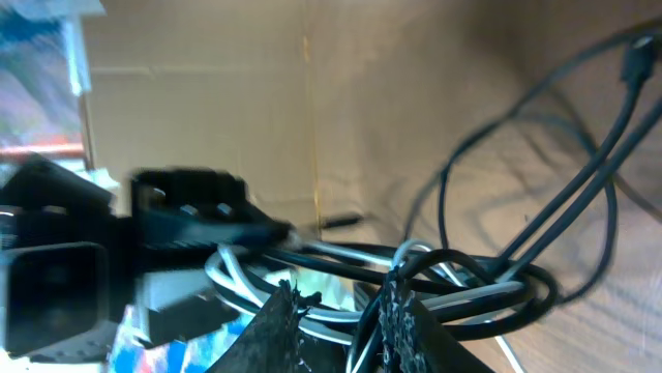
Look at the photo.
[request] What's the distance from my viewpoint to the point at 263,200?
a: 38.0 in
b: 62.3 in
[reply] a
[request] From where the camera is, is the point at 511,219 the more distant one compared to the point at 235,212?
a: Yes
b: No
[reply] a
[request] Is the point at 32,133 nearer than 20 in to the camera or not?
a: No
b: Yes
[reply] a
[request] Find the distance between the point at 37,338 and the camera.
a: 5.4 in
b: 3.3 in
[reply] a
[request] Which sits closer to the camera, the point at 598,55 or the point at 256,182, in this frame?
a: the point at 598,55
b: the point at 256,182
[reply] a
